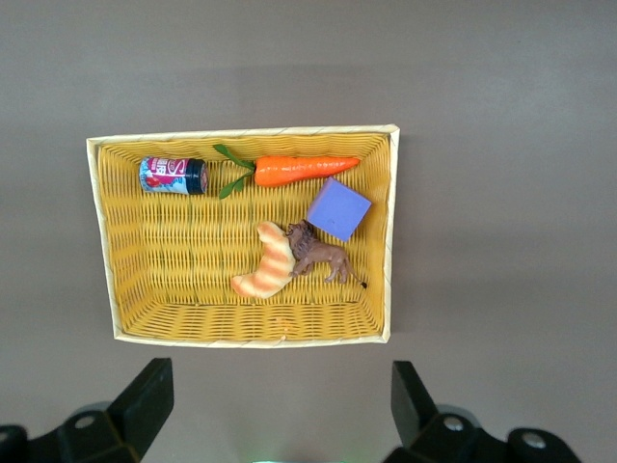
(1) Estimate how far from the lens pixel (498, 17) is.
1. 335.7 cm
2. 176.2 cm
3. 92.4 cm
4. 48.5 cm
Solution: 4. 48.5 cm
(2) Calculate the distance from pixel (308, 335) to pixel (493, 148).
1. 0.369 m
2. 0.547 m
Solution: 1. 0.369 m
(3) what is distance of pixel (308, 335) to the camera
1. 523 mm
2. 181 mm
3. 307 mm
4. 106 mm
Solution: 1. 523 mm
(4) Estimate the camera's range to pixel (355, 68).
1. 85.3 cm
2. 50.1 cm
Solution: 2. 50.1 cm
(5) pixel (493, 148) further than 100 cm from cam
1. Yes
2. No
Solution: 2. No
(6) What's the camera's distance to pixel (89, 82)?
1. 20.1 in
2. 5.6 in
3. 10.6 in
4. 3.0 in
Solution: 1. 20.1 in
